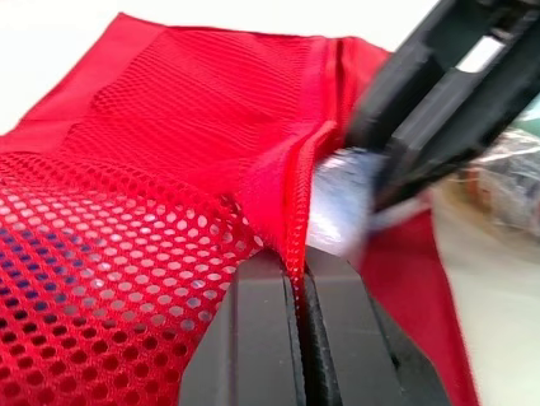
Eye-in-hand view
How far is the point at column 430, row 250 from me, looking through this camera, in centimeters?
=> The depth is 16.5 cm.
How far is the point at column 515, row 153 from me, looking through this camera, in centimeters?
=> The depth is 17.7 cm.
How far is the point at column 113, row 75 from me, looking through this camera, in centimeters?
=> The depth is 24.8 cm.
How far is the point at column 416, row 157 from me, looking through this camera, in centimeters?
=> The depth is 14.8 cm.
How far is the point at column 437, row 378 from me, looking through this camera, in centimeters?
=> The depth is 6.3 cm.
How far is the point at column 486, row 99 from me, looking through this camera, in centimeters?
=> The depth is 14.2 cm.
